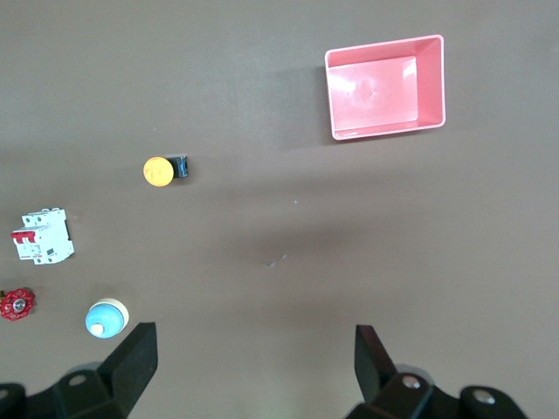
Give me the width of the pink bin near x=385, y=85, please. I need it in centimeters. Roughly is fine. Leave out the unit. 15
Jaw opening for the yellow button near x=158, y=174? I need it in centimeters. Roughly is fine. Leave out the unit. 4
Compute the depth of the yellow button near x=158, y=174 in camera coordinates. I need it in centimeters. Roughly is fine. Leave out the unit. 44
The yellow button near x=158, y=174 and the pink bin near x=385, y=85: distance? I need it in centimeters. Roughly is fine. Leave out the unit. 34
